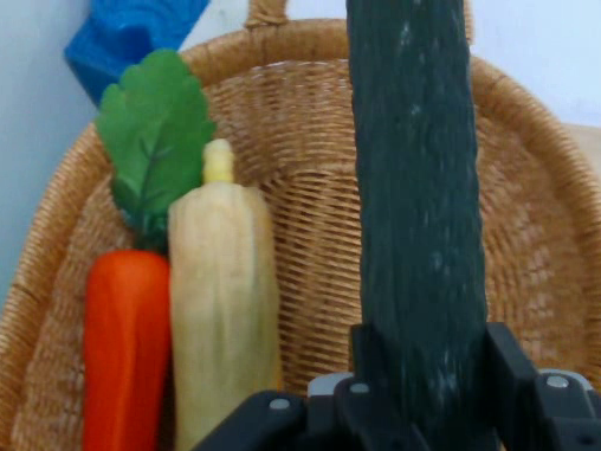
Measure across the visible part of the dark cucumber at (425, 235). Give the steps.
True size ≈ 3.0 cm
Edge pixels: (362, 240), (480, 232)
Size in pixels = √((480 - 362)² + (240 - 232)²) = 118 px
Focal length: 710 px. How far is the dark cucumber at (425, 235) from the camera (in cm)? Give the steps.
Depth = focal length × true size / size in pixels = 710 × 3.0 / 118 = 18.1 cm
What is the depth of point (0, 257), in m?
0.60
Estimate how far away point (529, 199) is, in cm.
36.1
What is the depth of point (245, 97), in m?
0.39
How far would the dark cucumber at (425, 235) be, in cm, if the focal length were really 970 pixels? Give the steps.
Depth = focal length × true size / size in pixels = 970 × 3.0 / 118 = 24.7 cm
